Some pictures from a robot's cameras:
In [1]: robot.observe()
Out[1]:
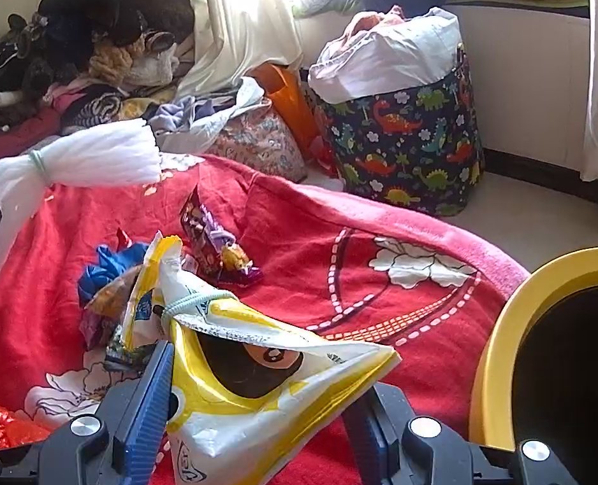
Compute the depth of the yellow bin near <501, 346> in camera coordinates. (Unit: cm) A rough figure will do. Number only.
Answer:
18
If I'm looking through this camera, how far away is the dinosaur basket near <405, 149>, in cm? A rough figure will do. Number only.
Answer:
111
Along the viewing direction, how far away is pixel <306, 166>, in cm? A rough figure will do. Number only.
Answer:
170
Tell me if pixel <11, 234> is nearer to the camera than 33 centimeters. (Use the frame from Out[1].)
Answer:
Yes.
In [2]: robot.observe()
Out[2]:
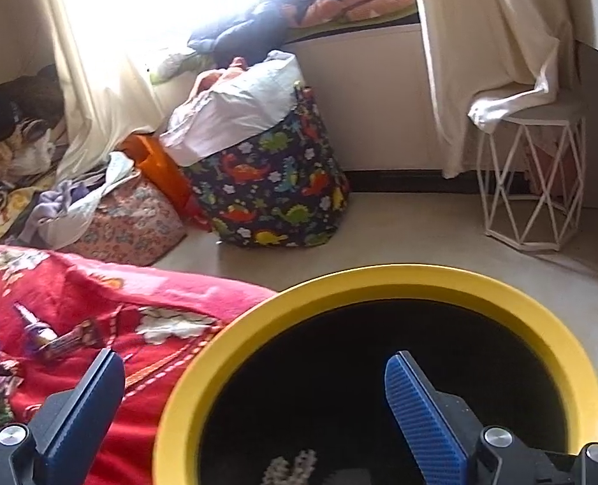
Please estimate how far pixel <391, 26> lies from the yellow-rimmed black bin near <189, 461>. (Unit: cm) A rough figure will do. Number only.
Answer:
134
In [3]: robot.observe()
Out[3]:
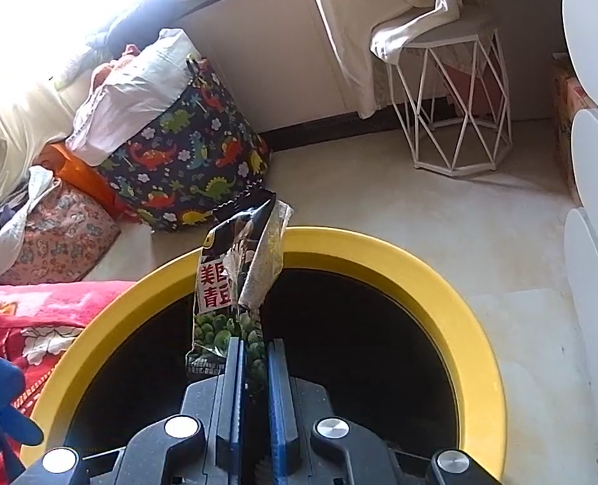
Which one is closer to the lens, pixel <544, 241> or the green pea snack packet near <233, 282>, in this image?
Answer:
green pea snack packet near <233, 282>
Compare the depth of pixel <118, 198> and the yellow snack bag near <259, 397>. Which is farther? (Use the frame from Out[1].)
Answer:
pixel <118, 198>
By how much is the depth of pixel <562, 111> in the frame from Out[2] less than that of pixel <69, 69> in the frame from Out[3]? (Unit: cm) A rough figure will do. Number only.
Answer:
59
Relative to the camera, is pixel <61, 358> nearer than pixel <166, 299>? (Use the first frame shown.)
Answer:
No.
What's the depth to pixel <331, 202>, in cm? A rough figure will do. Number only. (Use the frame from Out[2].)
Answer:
134
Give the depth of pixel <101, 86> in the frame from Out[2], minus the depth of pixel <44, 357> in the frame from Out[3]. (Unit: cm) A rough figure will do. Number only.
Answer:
128
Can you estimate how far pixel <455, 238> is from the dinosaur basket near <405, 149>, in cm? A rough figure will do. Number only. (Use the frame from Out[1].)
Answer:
85
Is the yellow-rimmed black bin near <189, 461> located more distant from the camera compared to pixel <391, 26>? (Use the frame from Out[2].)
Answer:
No.
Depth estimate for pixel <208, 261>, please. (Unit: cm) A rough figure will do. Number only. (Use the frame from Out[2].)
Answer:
144
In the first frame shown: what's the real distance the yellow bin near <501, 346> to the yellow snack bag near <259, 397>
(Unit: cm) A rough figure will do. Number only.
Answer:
14
